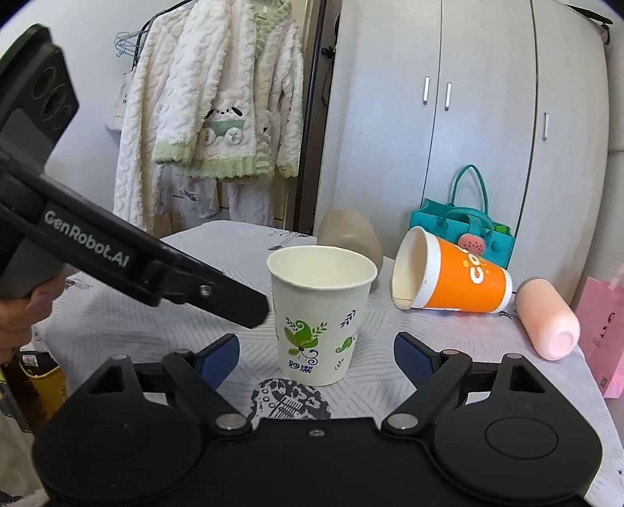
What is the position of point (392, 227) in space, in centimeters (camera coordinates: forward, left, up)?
(94.9, -26.3, 15.0)

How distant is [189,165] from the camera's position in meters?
0.69

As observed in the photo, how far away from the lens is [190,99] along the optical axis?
0.56 metres

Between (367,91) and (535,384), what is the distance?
985 mm

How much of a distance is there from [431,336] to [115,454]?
0.27 metres

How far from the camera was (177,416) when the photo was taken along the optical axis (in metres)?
0.06

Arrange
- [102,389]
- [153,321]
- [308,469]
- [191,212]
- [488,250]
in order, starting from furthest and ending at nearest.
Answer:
[191,212] > [488,250] > [153,321] > [102,389] > [308,469]

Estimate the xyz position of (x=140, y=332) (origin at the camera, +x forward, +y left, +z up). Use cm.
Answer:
(20.6, 14.4, -5.0)

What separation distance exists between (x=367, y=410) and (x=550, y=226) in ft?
3.33

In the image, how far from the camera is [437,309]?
0.31 meters

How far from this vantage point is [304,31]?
2.861ft

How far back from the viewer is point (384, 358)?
0.23m

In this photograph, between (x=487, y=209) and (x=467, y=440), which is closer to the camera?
(x=467, y=440)

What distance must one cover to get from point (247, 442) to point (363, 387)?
0.16 metres

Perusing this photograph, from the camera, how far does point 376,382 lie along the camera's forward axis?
0.20 meters

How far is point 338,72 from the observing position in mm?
816

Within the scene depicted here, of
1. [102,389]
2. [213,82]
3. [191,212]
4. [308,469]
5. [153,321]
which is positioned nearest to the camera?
[308,469]

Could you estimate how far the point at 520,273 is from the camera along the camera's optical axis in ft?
2.79

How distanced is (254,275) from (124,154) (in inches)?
29.67

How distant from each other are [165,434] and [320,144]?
4.014ft

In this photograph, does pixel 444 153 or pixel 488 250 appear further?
pixel 444 153

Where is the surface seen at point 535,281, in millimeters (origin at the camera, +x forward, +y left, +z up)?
(293, -283, -12)

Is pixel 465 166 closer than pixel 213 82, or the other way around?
pixel 213 82
